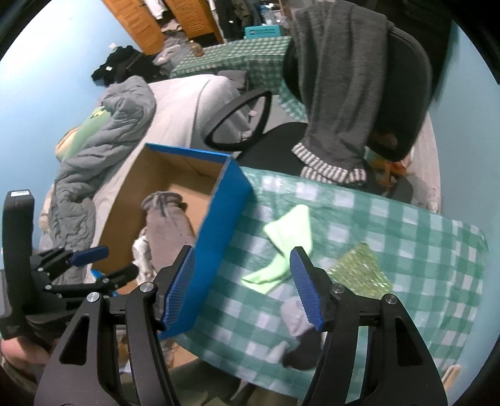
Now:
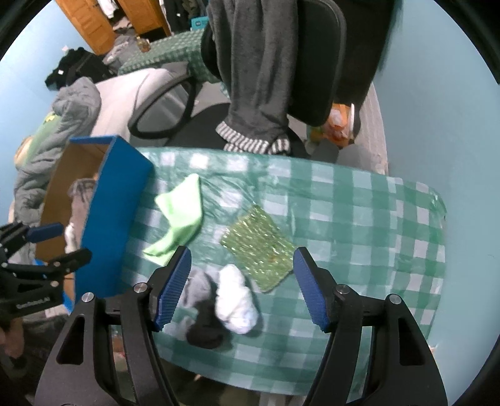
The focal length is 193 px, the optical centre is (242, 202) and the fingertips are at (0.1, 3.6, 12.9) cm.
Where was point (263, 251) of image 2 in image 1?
[364, 284]
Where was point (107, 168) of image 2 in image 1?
[221, 189]
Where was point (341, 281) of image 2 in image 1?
[413, 308]
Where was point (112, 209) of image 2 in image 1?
[215, 234]
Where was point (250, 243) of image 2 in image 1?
[355, 276]
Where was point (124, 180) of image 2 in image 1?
[229, 204]
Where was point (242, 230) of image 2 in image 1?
[349, 264]
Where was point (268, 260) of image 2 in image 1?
[368, 291]
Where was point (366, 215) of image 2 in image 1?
[436, 253]
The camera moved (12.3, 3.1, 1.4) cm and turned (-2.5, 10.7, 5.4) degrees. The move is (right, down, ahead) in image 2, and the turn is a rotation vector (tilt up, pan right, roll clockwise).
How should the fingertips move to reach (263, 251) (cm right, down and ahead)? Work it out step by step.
In image 1: (364, 284)
Lens distortion: too large to triangulate
Estimated depth ≈ 25.4 cm
Right of the camera ≈ 2.8 cm
Down from the camera ≈ 6.7 cm
Offset = (right, down, depth) - fingertips = (2.8, 6.7, 25.4) - (0.1, 3.6, 12.9) = (2.7, 3.1, 12.5) cm
Would closing now pinch that exact spot? no
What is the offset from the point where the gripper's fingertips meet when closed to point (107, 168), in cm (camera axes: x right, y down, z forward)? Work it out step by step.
In image 1: (221, 189)
Lens distortion: too large to triangulate
Estimated depth ≈ 23.7 cm
Right of the camera ≈ -20.2 cm
Down from the camera ≈ -5.1 cm
Offset = (right, down, depth) - fingertips = (-20.2, -5.1, 23.7) - (0.1, 3.6, 12.9) = (-20.3, -8.7, 10.8) cm
Would closing now pinch that exact spot? no
